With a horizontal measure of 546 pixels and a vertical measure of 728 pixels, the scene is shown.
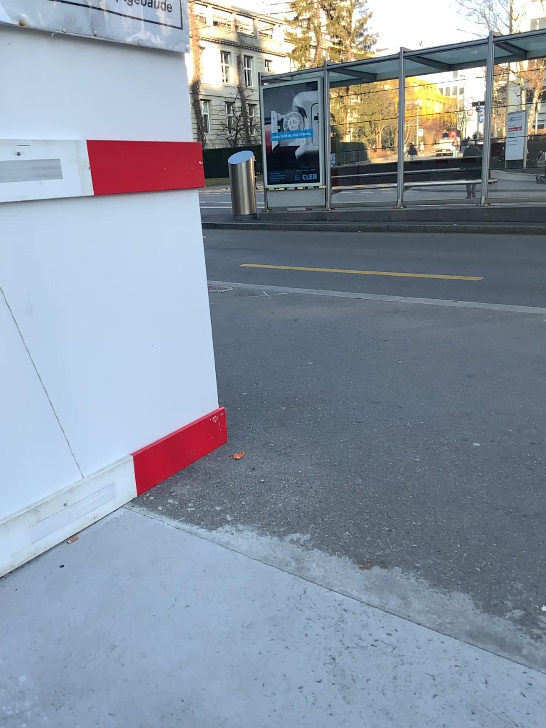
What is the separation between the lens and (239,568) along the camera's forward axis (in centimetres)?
162

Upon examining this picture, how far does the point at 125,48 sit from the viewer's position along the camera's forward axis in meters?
1.73

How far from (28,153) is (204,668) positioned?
1.27 metres

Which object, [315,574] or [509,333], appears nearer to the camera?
[315,574]

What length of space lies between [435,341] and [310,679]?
2.70m

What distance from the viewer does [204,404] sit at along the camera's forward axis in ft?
7.40

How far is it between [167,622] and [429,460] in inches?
44.4

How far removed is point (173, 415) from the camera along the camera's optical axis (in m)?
2.12

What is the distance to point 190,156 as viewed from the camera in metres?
1.97

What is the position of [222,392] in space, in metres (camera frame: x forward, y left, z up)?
(2.96, 0.25, -0.18)

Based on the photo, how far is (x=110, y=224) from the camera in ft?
5.84

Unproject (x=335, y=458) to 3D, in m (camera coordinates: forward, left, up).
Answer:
(2.22, -0.23, -0.37)

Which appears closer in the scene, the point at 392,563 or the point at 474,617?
the point at 474,617

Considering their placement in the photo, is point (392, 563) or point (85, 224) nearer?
point (392, 563)

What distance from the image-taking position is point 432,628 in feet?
4.43

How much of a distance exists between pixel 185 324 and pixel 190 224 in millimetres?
341

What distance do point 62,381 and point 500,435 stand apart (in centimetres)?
162

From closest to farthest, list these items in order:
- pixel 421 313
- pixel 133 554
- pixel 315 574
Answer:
pixel 315 574 < pixel 133 554 < pixel 421 313

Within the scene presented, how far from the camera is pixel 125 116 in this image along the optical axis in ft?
5.84

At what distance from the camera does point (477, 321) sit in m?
4.09

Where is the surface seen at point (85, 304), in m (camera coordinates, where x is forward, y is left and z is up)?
(1.74, 0.54, 0.15)

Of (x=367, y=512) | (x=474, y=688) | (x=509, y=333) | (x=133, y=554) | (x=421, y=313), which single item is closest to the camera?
(x=474, y=688)

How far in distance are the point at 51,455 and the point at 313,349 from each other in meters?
2.10
